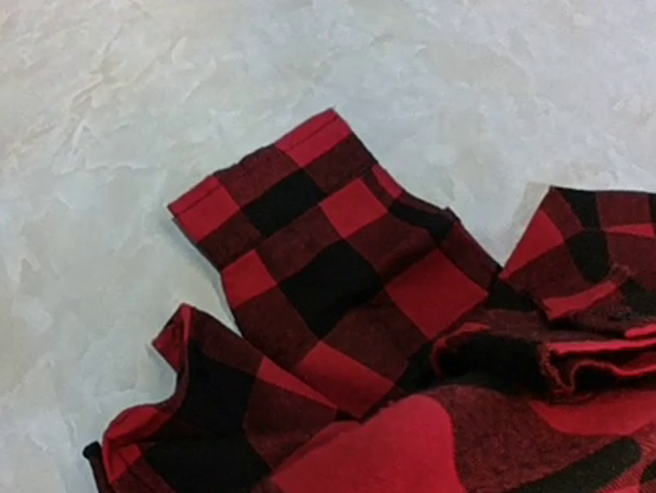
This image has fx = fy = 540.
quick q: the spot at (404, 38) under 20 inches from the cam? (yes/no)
yes
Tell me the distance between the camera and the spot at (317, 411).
approximately 8.7 inches
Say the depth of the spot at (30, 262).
approximately 9.8 inches
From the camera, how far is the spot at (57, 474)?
approximately 8.5 inches
